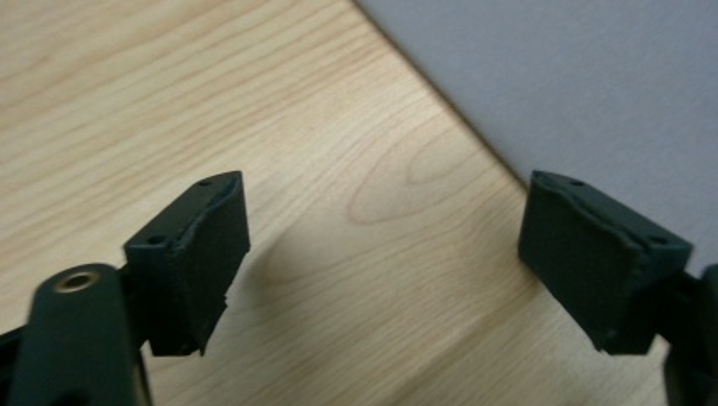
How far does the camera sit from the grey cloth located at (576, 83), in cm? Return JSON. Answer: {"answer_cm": 12.6}
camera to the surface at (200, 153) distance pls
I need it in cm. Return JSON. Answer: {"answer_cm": 12.4}
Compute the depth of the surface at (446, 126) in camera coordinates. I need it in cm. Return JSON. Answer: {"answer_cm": 12.2}
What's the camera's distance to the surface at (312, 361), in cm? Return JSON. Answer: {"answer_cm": 9.5}
